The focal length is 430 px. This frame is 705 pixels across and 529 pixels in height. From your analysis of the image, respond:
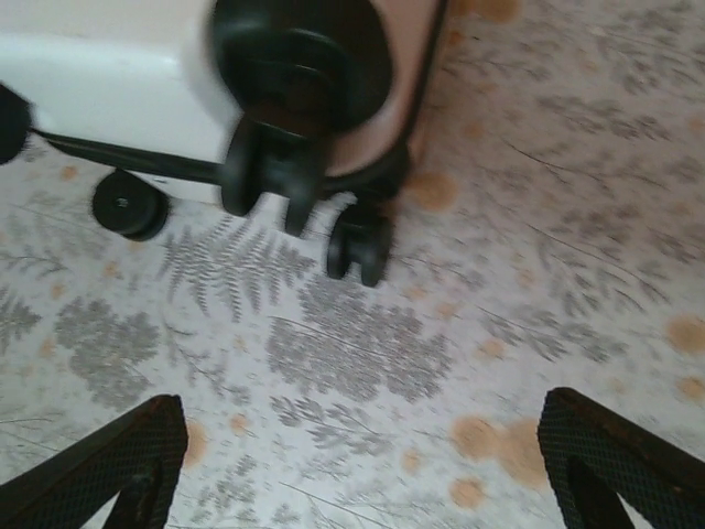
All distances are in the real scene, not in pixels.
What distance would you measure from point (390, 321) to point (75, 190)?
371 mm

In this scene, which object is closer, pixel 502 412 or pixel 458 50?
pixel 502 412

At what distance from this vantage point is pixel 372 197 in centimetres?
33.6

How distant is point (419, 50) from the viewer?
25.3cm

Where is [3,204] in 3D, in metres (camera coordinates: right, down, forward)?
(-0.392, -0.072, 0.475)

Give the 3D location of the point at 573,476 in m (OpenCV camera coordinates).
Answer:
(0.042, 0.040, 0.082)

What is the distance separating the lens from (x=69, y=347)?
1.342 ft

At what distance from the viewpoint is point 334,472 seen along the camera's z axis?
33.2 cm

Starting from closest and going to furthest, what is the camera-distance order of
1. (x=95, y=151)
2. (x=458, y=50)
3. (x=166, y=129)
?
1. (x=166, y=129)
2. (x=95, y=151)
3. (x=458, y=50)

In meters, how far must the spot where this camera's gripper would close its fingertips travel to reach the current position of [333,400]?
0.26

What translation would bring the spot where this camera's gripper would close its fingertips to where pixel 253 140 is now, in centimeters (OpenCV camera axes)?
(-4.5, -8.7, 8.9)

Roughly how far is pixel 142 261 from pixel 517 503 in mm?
385

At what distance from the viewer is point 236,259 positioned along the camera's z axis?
399 mm

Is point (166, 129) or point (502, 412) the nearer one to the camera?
point (166, 129)

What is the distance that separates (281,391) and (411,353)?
11.3 centimetres

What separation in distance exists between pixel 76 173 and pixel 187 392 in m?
0.28

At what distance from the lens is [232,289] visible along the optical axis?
391 millimetres

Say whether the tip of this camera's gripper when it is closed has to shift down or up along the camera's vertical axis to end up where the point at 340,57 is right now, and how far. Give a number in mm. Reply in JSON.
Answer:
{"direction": "up", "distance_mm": 125}

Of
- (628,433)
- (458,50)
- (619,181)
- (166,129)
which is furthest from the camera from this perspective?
(458,50)

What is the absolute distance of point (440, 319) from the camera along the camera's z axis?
0.35m

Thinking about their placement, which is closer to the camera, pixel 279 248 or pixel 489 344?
pixel 489 344

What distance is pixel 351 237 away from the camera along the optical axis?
328 millimetres

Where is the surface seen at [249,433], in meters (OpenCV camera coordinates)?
(-0.087, 0.136, 0.353)

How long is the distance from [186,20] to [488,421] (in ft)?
1.03

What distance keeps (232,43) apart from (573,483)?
204mm

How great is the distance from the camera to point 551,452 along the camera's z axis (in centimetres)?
9.0

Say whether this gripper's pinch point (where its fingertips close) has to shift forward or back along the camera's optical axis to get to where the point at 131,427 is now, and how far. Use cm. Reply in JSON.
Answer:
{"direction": "back", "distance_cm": 2.1}
